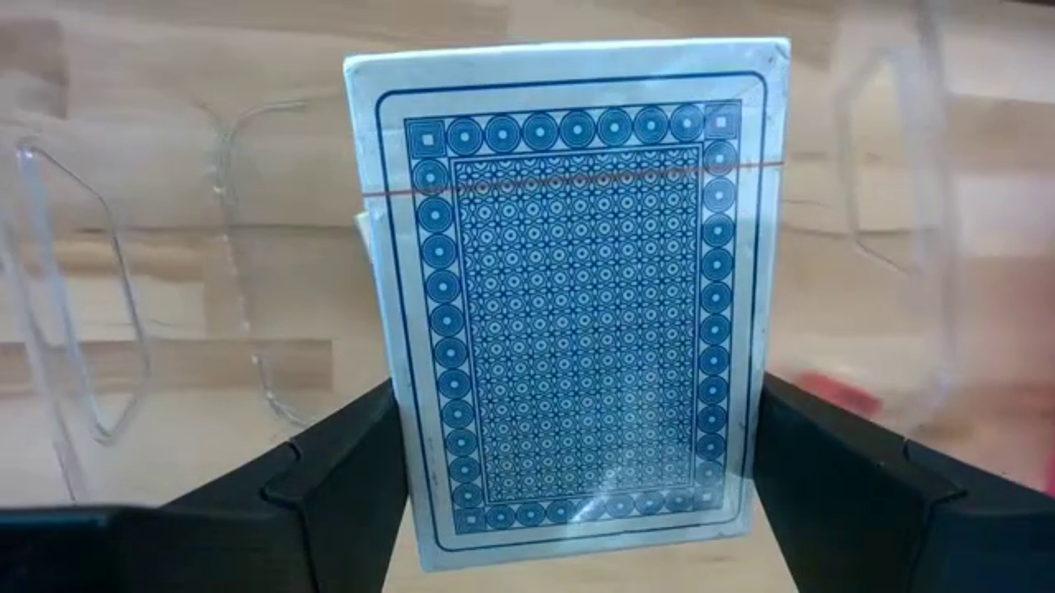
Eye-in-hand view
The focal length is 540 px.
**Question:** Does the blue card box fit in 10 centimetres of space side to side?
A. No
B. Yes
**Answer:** B

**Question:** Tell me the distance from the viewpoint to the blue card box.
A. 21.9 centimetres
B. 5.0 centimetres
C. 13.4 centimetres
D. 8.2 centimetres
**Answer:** D

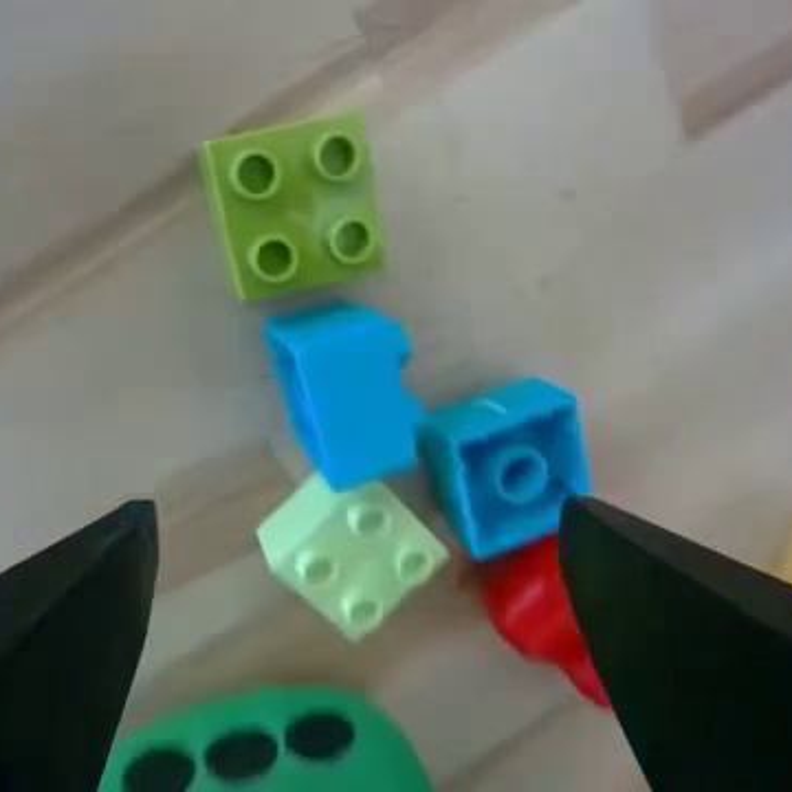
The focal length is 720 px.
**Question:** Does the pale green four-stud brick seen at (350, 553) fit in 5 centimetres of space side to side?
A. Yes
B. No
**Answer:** A

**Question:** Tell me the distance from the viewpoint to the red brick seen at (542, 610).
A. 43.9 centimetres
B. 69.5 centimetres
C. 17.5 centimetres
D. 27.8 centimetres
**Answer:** C

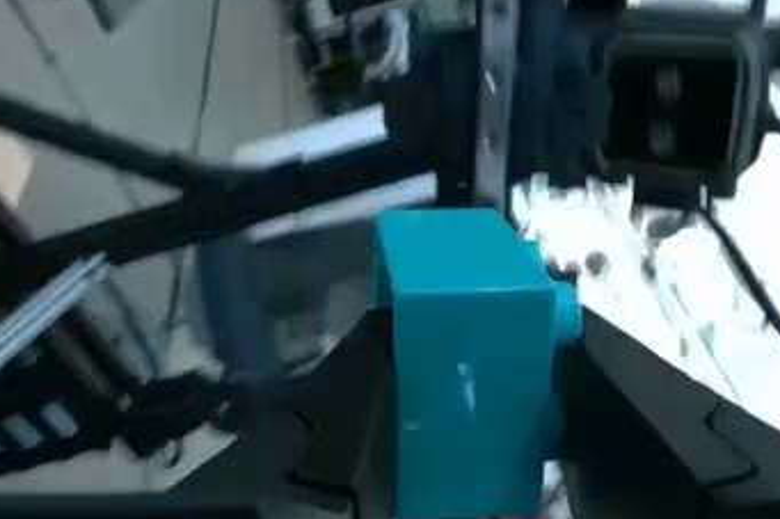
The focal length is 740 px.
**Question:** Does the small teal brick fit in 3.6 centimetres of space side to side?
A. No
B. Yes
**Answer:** B

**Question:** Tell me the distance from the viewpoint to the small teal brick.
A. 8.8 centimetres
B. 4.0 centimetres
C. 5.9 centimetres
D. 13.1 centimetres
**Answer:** A

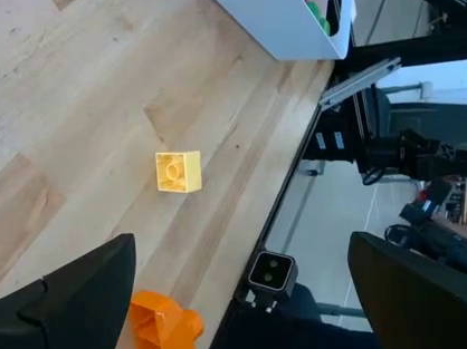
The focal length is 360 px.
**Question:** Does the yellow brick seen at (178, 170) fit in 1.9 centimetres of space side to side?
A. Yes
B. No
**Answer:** B

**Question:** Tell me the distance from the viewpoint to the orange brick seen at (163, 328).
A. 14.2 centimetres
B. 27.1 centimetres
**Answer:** B

